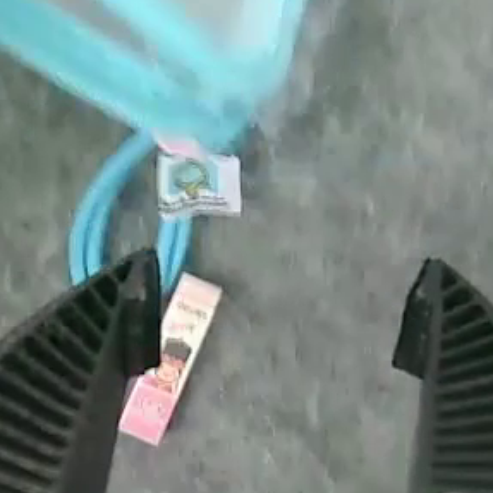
If the arm reached for the image centre instead of the pink tag at pixel (x=157, y=390), which way would it need to shift to reach the pink tag at pixel (x=157, y=390), right or left? left
Pushing it away from the image centre, which direction does the pink tag at pixel (x=157, y=390) go: left or right? left
